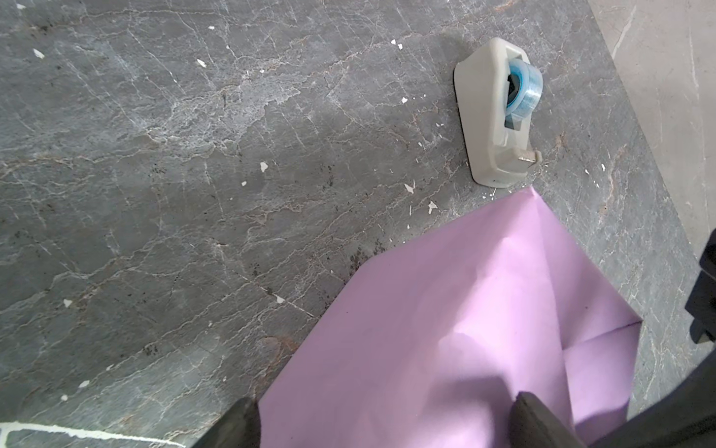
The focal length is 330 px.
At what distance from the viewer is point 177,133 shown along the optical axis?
19.8 centimetres

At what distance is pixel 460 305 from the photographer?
0.096 metres

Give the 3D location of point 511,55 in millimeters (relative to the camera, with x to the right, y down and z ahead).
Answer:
(139, -141, 287)

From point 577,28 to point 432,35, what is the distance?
33.1 centimetres

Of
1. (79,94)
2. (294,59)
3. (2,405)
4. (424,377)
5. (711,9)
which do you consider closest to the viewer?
(424,377)

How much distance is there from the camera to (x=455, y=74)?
319mm

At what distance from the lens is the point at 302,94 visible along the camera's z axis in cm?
24.0

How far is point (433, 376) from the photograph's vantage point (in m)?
0.086

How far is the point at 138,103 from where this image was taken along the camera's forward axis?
0.632ft

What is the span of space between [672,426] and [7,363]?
233 mm

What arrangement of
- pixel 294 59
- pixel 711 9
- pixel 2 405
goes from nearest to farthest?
pixel 2 405, pixel 294 59, pixel 711 9

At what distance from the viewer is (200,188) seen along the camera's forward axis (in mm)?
196

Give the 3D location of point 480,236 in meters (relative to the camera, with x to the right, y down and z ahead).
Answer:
(0.046, 0.004, 0.119)

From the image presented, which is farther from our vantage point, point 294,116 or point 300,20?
point 300,20

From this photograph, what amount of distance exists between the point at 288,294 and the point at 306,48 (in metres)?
0.168

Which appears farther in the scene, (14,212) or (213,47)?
(213,47)

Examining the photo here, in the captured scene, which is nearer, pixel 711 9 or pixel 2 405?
pixel 2 405

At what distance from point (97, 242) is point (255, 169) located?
85 millimetres

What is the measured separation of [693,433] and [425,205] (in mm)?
203

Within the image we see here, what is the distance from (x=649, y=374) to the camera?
0.351 metres

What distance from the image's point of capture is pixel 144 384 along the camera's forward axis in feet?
0.536

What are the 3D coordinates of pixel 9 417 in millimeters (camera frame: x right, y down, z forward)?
(-138, 72, 144)

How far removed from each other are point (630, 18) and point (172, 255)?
0.748m
